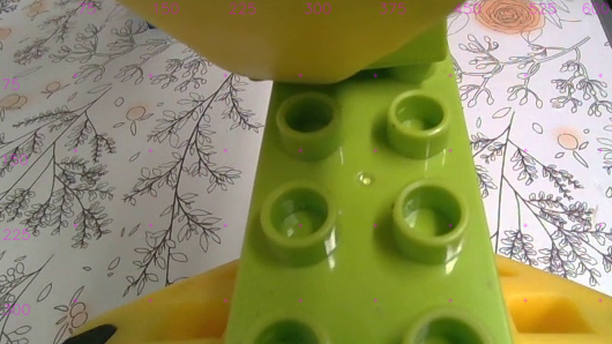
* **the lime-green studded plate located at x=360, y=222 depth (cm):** 5.6
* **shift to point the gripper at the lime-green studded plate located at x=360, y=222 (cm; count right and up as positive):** [-0.2, 3.5]
